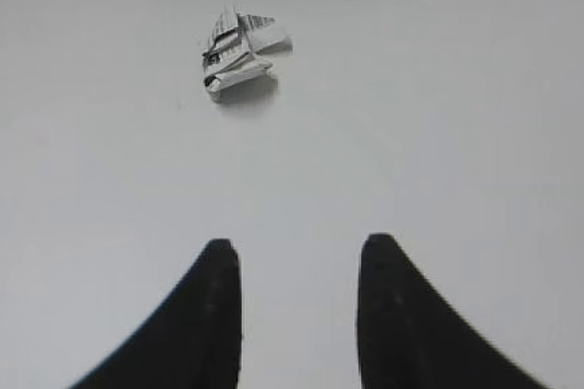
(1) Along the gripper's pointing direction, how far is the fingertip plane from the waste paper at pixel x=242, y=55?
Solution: 12.6in
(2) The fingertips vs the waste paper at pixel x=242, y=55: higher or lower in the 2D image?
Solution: Lower
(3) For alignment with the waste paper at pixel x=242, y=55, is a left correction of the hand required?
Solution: Yes
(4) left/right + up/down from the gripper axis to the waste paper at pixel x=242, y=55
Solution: Left: 1.4in and down: 1.9in
